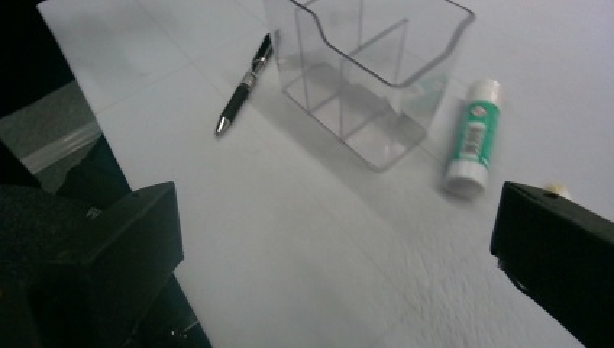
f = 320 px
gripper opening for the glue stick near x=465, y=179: 2.3 centimetres
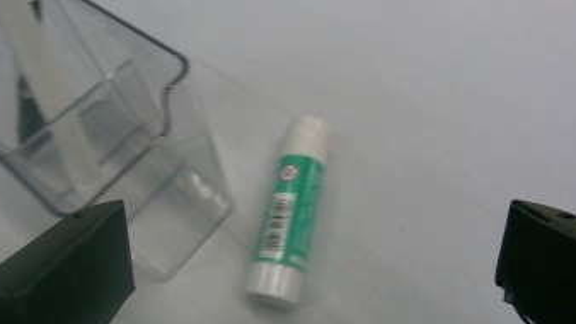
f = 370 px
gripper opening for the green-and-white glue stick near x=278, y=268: 2.3 centimetres
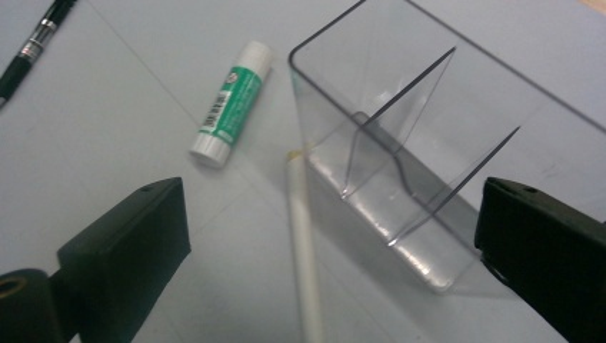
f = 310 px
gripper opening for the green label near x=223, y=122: 2.3 centimetres
